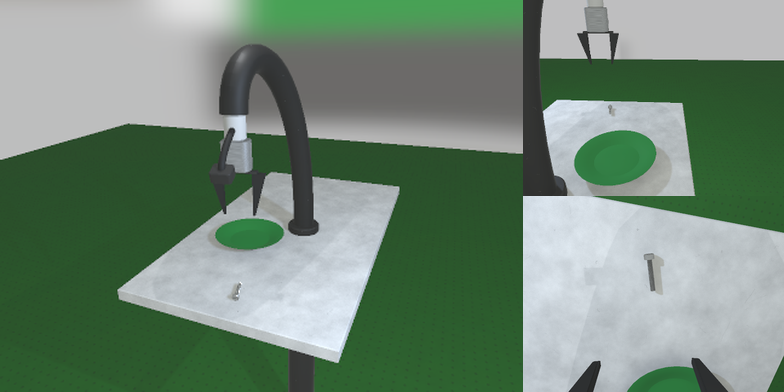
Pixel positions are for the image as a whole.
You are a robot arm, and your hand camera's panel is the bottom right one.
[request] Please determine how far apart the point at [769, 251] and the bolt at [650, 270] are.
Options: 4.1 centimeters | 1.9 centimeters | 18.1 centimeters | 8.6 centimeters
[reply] 18.1 centimeters
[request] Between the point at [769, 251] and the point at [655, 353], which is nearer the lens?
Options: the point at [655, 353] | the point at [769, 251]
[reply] the point at [769, 251]
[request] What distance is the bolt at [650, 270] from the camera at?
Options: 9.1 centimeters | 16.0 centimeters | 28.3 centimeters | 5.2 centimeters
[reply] 28.3 centimeters
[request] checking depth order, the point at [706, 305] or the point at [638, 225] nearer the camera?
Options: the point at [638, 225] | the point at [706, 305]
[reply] the point at [638, 225]
